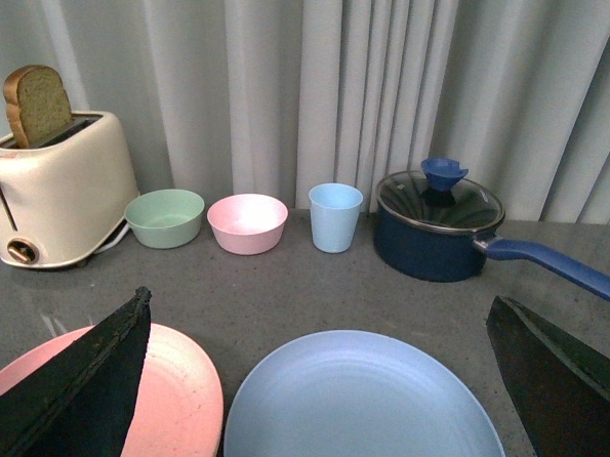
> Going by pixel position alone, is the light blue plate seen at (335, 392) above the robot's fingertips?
no
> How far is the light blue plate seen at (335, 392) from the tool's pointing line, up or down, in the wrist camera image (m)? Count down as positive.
0.269
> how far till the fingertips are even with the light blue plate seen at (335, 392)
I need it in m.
0.174
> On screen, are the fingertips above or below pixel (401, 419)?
above
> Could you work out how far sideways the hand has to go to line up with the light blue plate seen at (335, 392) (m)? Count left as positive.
-0.042
